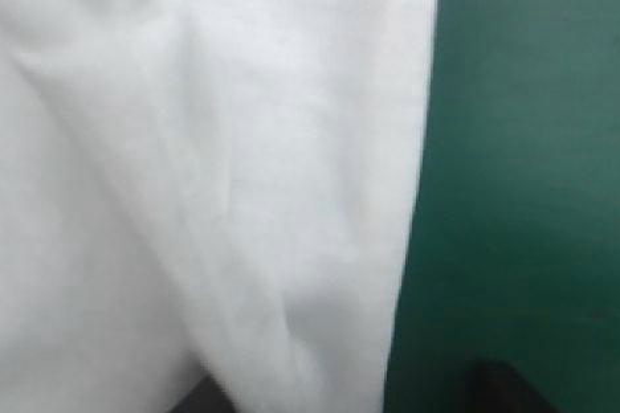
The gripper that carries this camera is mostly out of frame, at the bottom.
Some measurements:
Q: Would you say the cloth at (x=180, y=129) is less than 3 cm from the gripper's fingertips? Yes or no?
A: No
